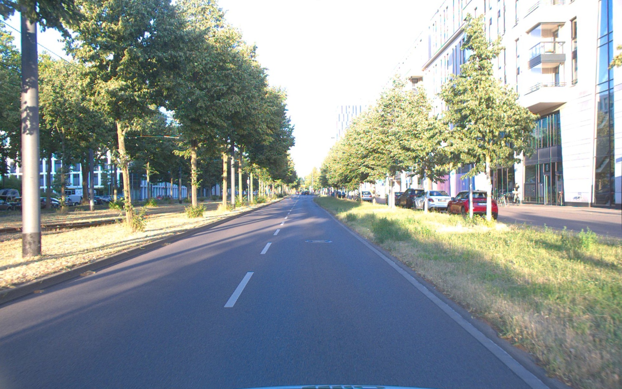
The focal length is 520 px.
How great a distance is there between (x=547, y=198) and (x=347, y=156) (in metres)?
20.9

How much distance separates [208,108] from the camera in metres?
26.1

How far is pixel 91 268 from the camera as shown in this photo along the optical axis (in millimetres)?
9930

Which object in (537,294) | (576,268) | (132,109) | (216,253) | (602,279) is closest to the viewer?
(537,294)

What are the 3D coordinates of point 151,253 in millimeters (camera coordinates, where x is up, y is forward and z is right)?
(-1511, 13264, -4171)

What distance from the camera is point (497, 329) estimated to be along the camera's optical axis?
5794 mm

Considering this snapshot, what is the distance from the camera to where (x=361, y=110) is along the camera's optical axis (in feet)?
155

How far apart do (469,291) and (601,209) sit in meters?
28.4

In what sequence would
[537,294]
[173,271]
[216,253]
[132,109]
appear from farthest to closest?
[132,109]
[216,253]
[173,271]
[537,294]

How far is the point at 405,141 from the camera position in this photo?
1045 inches

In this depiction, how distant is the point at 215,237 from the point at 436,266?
10320 millimetres

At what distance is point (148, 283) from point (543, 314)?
6.16 meters

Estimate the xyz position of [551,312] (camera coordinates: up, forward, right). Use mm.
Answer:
(-1326, 6012, 2706)

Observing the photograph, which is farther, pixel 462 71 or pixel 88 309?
pixel 462 71

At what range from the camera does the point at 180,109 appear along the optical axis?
80.5ft

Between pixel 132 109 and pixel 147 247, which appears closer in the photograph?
pixel 147 247

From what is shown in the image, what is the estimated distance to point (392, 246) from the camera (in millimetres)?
13428

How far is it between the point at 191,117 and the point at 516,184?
29.5m

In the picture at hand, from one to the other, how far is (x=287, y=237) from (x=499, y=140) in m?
7.76

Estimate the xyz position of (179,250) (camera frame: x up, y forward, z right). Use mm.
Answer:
(-1509, 13931, -3643)

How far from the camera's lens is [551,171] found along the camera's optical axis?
135 feet

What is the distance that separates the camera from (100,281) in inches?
354

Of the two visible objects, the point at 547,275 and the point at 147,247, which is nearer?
the point at 547,275
